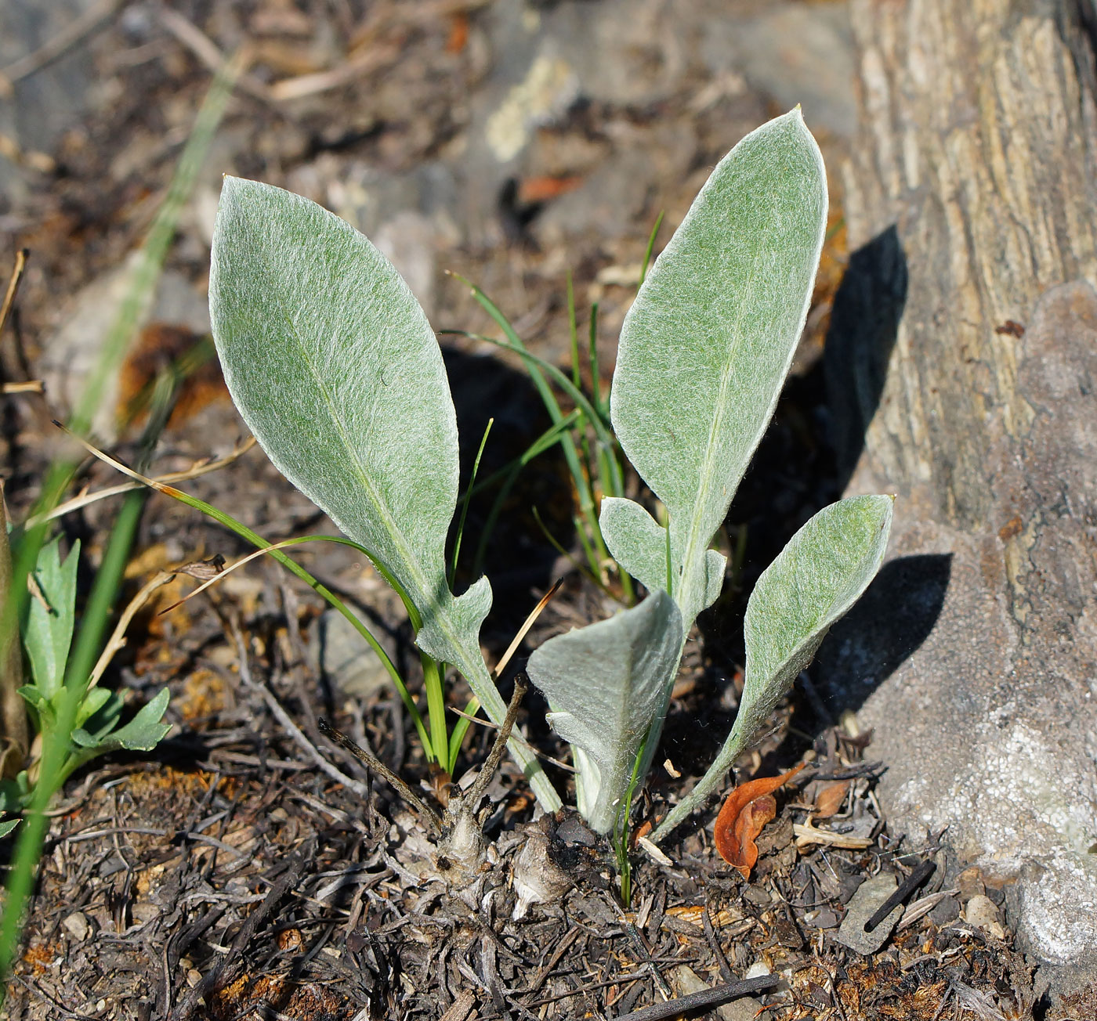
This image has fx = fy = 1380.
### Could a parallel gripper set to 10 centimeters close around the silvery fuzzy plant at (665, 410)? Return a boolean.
True

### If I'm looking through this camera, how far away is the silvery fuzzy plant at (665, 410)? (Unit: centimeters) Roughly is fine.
That's 16 centimeters.

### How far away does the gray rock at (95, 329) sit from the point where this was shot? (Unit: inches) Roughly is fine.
10 inches.

